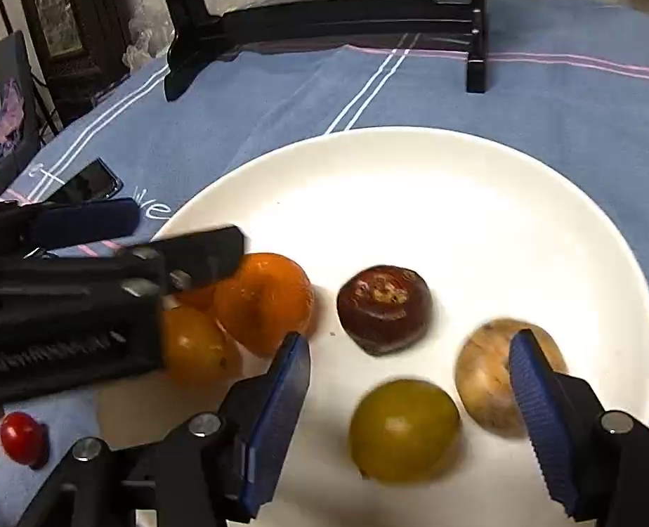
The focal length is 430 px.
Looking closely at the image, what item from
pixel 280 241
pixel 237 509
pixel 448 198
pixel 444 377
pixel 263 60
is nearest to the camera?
pixel 237 509

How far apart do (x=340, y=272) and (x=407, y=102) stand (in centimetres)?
18.4

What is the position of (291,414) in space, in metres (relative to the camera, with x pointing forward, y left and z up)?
(0.103, 0.009, -0.037)

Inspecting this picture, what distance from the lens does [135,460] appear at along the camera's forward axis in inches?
3.07

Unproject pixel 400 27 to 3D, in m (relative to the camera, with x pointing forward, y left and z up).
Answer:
(0.377, -0.067, 0.232)

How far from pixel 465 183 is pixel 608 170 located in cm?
10.1

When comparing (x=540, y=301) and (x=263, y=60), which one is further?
(x=263, y=60)

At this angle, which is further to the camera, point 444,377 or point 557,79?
point 557,79

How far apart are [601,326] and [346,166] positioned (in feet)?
0.555

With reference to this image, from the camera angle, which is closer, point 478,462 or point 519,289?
point 478,462

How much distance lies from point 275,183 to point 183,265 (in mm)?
145

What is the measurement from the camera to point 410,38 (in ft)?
1.386

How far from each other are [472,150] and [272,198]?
122mm

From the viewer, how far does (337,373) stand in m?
0.192

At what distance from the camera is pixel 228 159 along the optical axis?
1.065 ft

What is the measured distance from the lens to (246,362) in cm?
20.5

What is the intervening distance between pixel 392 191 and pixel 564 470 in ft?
0.647

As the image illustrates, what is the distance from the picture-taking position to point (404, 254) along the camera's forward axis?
0.224 m

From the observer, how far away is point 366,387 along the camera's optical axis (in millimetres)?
184

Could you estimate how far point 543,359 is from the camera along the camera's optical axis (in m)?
0.097

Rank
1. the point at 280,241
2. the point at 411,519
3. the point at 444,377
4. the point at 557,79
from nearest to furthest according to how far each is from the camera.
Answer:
1. the point at 411,519
2. the point at 444,377
3. the point at 280,241
4. the point at 557,79

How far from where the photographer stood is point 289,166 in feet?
0.856

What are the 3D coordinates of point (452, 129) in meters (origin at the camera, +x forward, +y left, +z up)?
(0.300, -0.093, 0.100)
